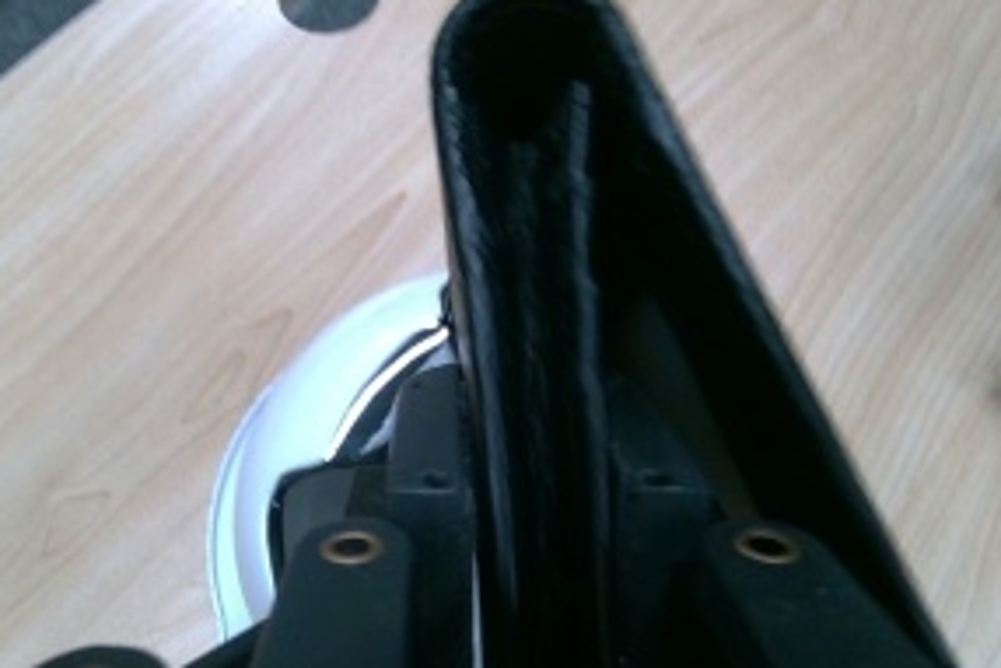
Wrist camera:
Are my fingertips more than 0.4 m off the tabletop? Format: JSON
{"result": false}
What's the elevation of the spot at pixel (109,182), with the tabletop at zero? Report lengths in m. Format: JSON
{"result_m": 0.000}
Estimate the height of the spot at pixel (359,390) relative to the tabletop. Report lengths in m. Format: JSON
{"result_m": 0.117}
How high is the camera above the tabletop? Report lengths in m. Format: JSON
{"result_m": 0.282}
